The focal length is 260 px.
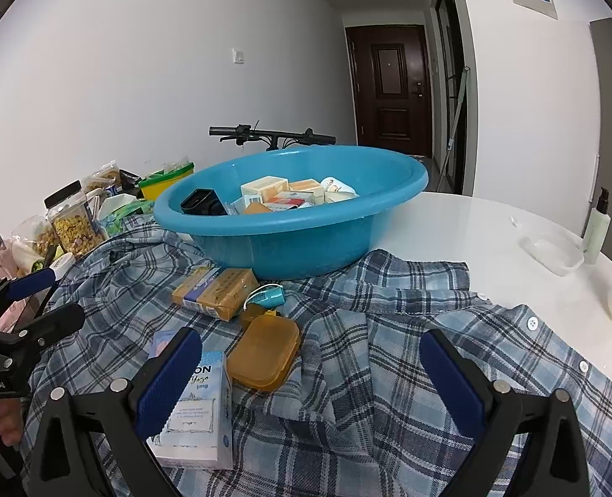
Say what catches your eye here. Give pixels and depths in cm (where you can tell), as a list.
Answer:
- amber pill case (263, 357): 17.2 cm
- green pump bottle (598, 231)
- white table (470, 231): 32.4 cm
- white-and-blue box (196, 412): 12.7 cm
- clear tray (554, 254)

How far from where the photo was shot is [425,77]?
9.478ft

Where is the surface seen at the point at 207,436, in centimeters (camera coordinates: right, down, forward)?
(-5.7, 10.8, 11.2)

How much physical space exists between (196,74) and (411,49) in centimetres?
345.4

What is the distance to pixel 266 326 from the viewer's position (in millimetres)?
196

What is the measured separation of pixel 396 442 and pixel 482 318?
131 mm

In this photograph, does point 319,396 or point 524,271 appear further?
point 524,271

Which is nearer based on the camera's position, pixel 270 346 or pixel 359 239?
pixel 270 346

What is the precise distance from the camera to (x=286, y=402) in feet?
0.45

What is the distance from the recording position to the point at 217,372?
0.515 ft

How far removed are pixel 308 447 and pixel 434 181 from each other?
316.2 cm

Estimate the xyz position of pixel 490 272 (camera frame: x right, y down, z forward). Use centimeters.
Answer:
(21.3, 2.7, 24.3)

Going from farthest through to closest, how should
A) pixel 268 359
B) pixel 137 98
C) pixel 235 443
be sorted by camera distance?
1. pixel 137 98
2. pixel 268 359
3. pixel 235 443

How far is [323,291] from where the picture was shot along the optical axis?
0.25 metres

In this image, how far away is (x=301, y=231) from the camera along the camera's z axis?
0.686ft

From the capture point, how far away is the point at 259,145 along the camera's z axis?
148.2cm

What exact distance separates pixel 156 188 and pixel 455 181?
8.222 feet

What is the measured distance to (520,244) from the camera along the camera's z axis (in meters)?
0.28
